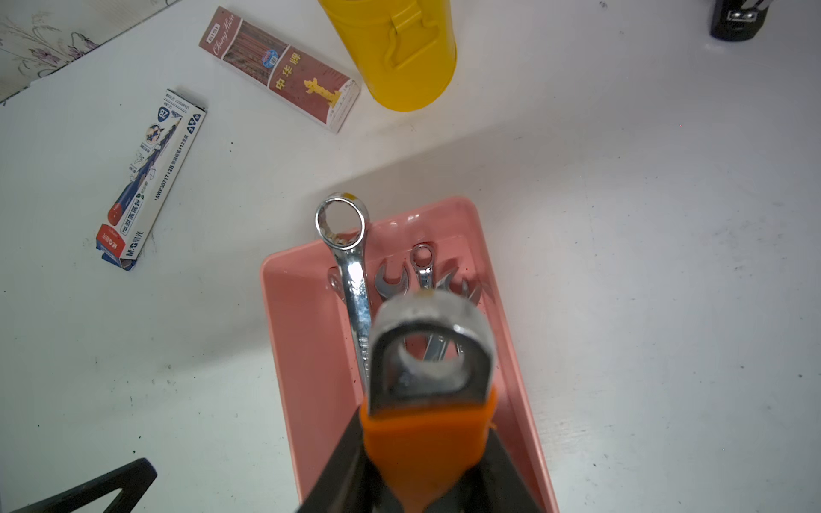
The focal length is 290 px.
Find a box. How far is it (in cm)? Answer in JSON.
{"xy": [178, 116], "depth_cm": 32.8}
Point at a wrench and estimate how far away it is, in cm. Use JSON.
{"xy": [346, 246], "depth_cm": 19.7}
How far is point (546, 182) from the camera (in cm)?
24.7
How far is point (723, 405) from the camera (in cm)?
21.5
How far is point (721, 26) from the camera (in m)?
0.221
